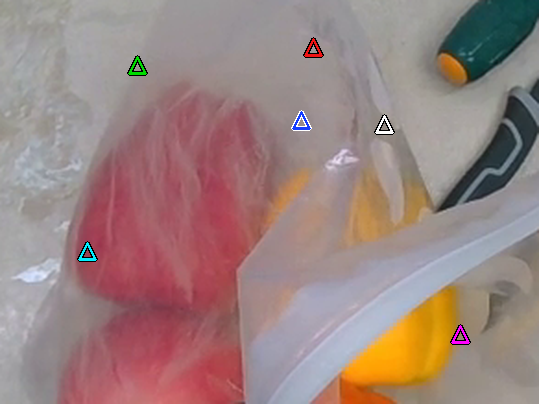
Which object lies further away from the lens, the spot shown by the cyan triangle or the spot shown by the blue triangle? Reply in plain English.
The spot shown by the blue triangle, it's more distant.
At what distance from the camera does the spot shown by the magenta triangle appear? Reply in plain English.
It's 35.3cm away.
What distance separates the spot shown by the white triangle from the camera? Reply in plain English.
35.5cm.
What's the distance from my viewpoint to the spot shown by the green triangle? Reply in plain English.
Close to 36.2cm.
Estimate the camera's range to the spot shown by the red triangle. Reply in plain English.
36.1cm.
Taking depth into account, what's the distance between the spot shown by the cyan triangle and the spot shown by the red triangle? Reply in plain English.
13.9cm or so.
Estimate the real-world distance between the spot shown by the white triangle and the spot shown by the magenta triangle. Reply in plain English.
I get 10.0cm.
